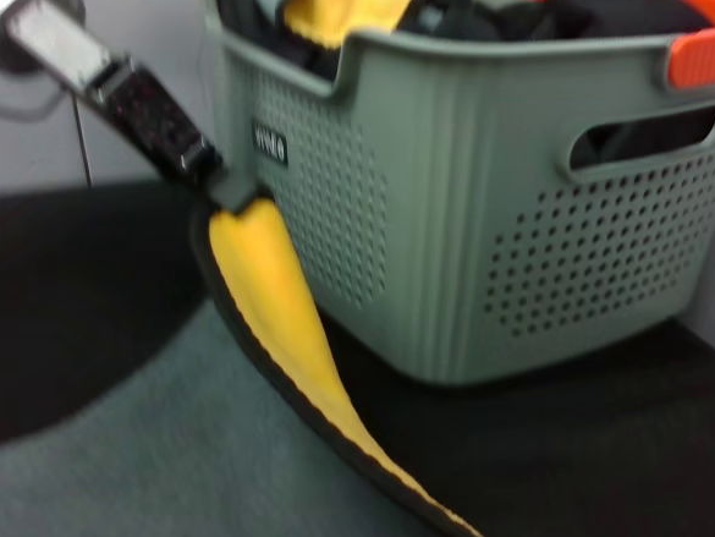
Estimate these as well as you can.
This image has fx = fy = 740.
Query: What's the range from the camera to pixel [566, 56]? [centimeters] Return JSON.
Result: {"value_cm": 33.7}
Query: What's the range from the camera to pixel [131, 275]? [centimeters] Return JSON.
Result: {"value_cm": 53.9}
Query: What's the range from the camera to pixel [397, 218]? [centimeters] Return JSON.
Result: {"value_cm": 40.6}
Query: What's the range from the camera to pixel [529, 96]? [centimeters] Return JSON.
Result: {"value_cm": 34.2}
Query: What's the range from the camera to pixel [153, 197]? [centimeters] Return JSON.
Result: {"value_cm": 65.5}
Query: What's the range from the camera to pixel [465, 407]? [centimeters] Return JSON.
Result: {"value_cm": 43.4}
